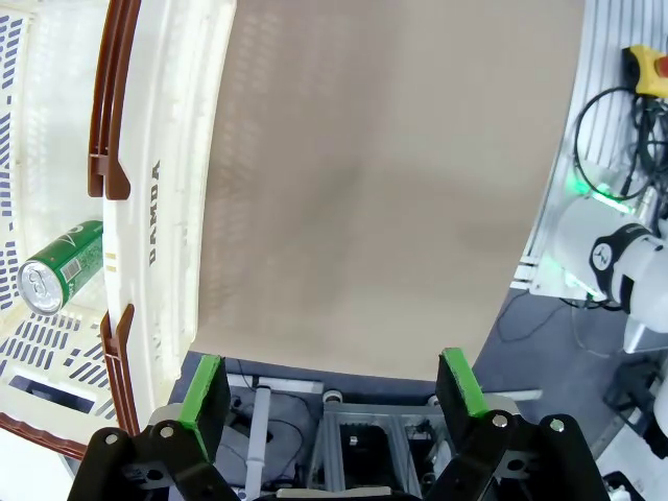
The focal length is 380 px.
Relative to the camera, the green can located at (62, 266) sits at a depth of 25.9 cm.
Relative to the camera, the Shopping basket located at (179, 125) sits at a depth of 24.1 cm.
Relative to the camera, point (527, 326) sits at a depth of 155.3 cm.
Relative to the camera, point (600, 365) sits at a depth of 174.1 cm.
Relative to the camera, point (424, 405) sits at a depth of 157.9 cm.
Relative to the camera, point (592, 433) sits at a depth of 202.7 cm.
